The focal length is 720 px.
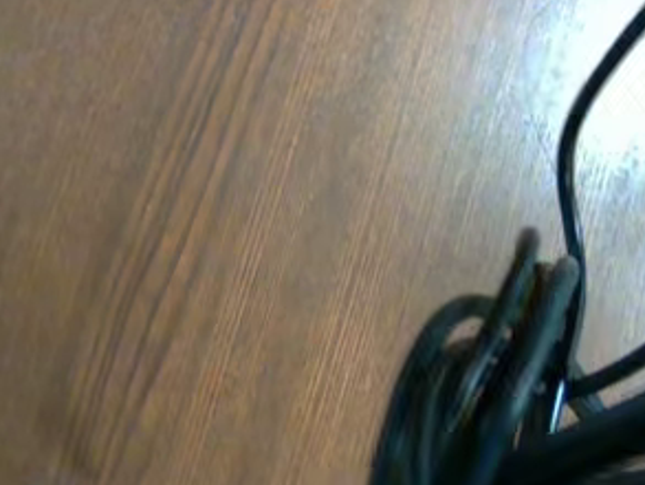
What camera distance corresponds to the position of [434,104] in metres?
0.35

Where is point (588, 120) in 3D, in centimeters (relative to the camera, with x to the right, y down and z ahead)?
(13.0, -5.9, 35.9)

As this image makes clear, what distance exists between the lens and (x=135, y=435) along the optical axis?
30.2 cm

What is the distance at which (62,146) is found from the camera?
33.3 cm

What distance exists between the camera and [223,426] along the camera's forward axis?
30.7cm

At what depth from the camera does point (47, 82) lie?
34.0cm

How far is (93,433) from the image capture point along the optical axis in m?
0.30

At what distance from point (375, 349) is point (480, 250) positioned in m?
0.07

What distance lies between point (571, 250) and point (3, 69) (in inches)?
11.06

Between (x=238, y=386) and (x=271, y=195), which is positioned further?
(x=271, y=195)

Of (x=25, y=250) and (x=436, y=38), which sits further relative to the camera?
(x=436, y=38)

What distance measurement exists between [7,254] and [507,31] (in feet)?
0.86

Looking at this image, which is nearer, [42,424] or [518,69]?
[42,424]

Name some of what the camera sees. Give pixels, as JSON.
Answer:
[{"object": "cables", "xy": [480, 433]}]

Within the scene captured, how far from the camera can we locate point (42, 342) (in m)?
0.31

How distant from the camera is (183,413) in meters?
0.31

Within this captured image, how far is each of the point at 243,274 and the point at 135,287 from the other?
4.9 centimetres

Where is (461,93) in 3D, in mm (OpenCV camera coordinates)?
(67, -72, 356)
